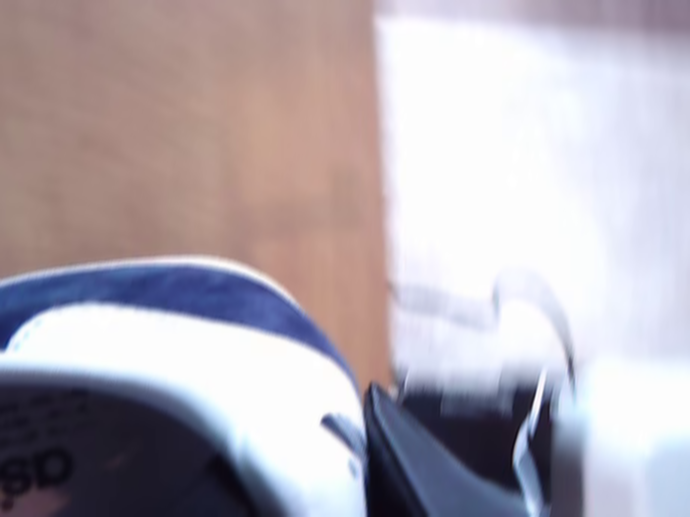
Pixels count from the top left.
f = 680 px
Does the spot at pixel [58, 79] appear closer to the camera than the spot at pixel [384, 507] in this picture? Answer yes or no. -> no
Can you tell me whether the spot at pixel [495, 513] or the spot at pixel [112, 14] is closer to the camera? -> the spot at pixel [495, 513]
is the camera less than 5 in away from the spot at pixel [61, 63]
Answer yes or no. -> no
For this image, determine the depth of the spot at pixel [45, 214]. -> around 8.3 in
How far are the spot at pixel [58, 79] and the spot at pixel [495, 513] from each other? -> around 7.5 in
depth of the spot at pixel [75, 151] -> around 8.5 in
